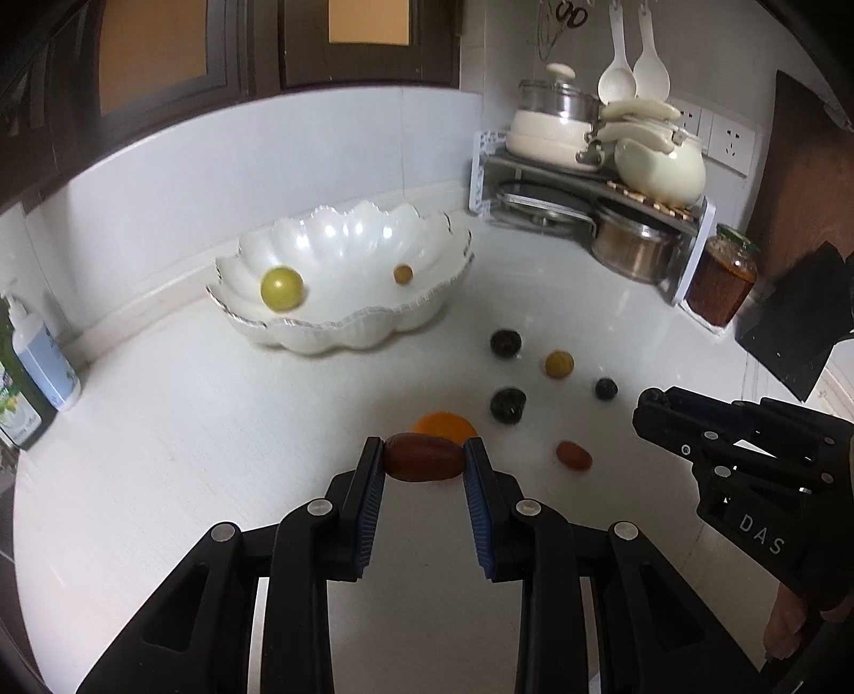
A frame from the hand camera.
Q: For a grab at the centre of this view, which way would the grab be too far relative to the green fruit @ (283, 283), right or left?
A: right
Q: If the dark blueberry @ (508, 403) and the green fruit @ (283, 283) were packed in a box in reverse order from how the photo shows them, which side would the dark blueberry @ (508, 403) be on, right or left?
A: left
